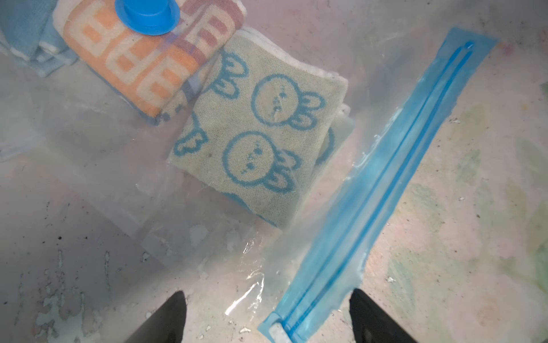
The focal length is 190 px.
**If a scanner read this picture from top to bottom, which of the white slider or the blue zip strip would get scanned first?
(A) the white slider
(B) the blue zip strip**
B

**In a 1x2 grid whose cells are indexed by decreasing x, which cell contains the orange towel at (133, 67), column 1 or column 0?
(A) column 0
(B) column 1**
B

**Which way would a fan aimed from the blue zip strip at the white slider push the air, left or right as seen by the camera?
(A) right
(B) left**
B

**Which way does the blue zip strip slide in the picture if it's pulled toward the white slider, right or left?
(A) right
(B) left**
B

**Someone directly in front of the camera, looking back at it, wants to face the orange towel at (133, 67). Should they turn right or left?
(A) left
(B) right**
B

